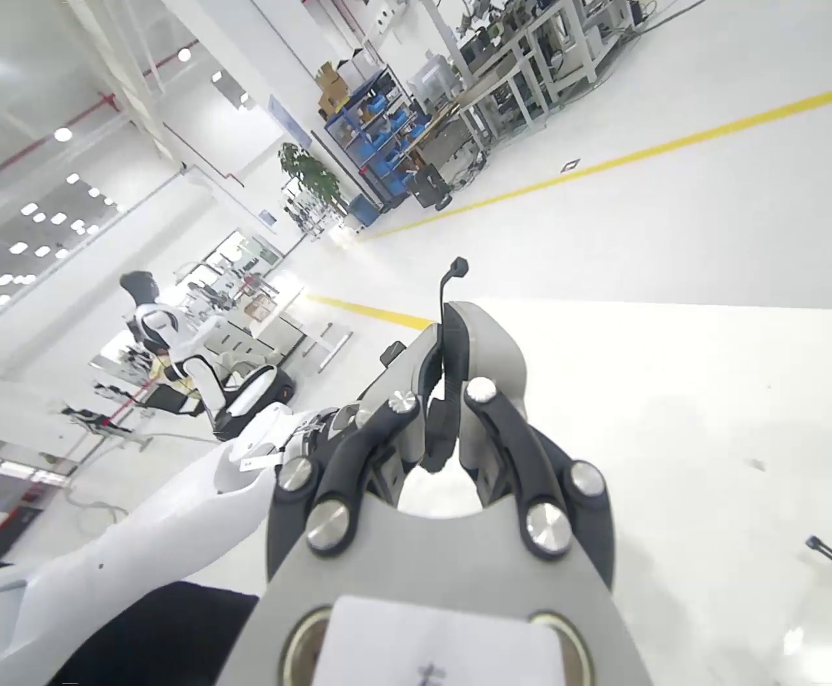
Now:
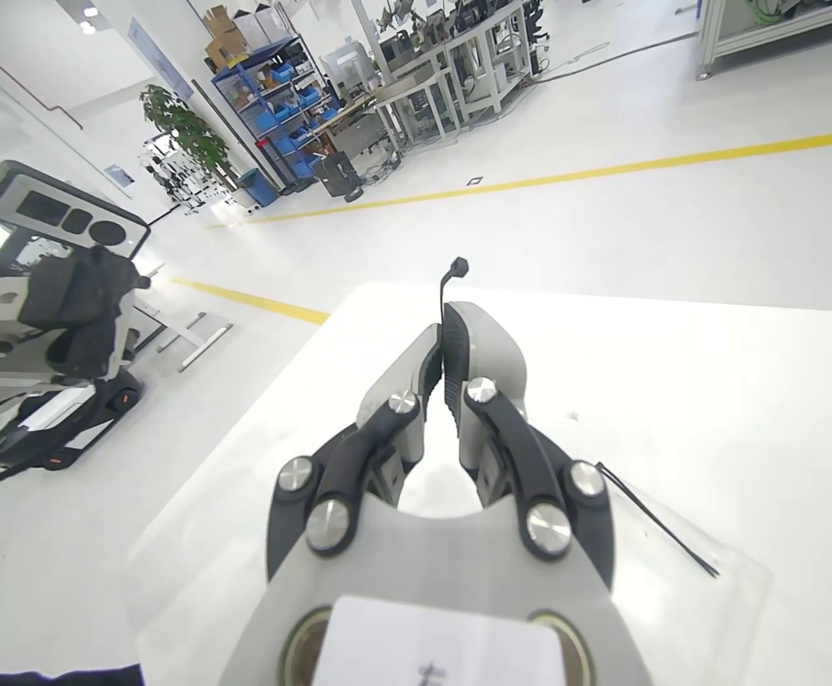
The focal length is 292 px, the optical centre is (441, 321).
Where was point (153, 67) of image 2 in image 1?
[284, 128]
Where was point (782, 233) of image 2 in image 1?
out of view
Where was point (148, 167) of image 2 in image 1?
[285, 208]
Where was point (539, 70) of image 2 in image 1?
[643, 17]
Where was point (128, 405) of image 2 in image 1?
[287, 399]
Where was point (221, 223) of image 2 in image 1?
[337, 245]
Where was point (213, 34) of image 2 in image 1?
[323, 88]
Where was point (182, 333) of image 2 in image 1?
[318, 340]
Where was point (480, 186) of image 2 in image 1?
[574, 171]
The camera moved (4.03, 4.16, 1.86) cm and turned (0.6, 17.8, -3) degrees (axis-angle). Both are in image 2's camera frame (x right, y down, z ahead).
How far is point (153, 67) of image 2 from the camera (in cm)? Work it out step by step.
In image 1: (284, 128)
Lens distortion: small
Without the rotation = (284, 128) rotated by (-0.6, -17.8, 3) degrees = (155, 71)
Shift in y = 71 − 67 = 4 px, too small to triangulate
Depth ≈ 404.2 cm
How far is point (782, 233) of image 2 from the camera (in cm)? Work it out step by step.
In image 1: out of view, so can't triangulate
Depth ≈ 109.3 cm
